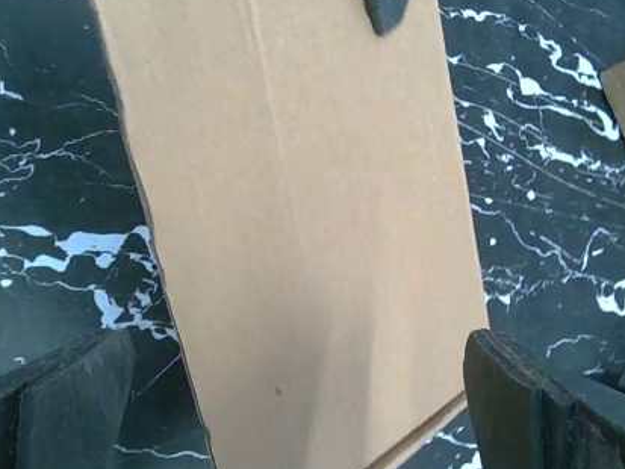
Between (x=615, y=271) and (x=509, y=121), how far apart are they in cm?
12.8

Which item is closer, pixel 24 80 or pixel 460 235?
pixel 460 235

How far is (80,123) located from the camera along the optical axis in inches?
11.71

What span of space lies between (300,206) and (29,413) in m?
0.098

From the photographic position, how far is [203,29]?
15.2cm

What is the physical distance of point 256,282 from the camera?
6.36 inches

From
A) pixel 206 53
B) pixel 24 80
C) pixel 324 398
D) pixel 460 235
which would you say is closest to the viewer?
pixel 206 53

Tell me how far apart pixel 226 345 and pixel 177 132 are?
0.179ft

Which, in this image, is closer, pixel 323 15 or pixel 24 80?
pixel 323 15

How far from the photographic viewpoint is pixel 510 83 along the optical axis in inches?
16.21

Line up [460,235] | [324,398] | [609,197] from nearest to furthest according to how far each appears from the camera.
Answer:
[324,398] < [460,235] < [609,197]

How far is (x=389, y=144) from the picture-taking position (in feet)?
0.675

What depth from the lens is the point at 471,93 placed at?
0.396 metres

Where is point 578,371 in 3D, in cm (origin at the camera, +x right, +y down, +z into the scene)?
(17.2, 8.8, 37.4)

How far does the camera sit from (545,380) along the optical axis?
0.335 ft

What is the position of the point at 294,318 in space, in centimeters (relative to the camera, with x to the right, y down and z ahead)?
(-0.5, 2.4, 17.1)

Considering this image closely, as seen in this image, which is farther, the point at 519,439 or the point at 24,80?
the point at 24,80

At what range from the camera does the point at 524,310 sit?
369 mm

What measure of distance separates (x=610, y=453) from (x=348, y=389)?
0.116 meters

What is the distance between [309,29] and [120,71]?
6.6cm

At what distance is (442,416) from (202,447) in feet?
0.403

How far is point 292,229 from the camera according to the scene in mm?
172

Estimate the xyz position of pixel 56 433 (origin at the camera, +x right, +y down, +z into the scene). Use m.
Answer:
(-0.045, 0.035, 0.104)
